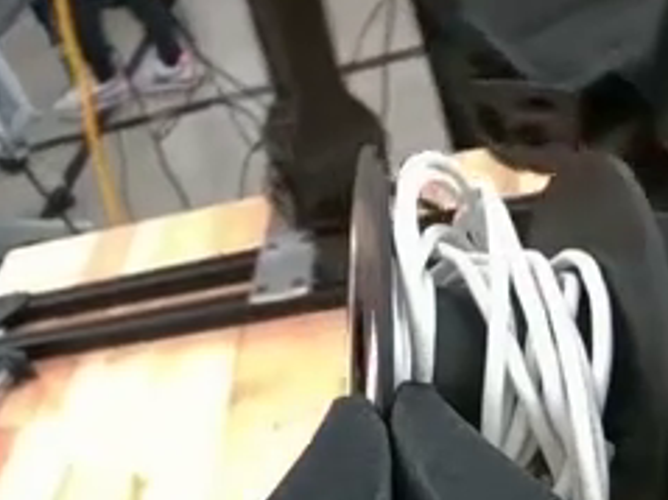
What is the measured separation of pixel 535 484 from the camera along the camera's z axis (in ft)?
0.255

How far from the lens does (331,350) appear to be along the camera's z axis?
68.8cm

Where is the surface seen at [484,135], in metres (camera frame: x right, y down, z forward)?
(0.055, -0.042, 0.337)

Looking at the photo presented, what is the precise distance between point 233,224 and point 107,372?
189 millimetres

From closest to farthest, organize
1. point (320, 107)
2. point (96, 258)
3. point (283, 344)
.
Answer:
point (320, 107), point (283, 344), point (96, 258)

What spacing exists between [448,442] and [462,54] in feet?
0.883

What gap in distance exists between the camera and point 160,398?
0.706m

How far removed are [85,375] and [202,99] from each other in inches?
85.64

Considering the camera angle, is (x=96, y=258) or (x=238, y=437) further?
(x=96, y=258)

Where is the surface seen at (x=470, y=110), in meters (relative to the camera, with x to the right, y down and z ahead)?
(0.050, -0.051, 0.337)

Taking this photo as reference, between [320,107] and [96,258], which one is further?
[96,258]

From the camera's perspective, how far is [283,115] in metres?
0.609

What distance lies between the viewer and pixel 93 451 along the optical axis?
684mm

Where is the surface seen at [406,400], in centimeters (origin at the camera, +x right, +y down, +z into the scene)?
(0.8, 1.7, 9.9)

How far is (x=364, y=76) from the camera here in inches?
105.12

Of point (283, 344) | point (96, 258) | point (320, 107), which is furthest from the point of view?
point (96, 258)

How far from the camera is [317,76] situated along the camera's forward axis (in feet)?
1.933

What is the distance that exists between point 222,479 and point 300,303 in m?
0.165

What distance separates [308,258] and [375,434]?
2.153 feet

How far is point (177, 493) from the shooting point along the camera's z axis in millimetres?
623

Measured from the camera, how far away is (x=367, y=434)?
0.295ft

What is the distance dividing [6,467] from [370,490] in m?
0.689
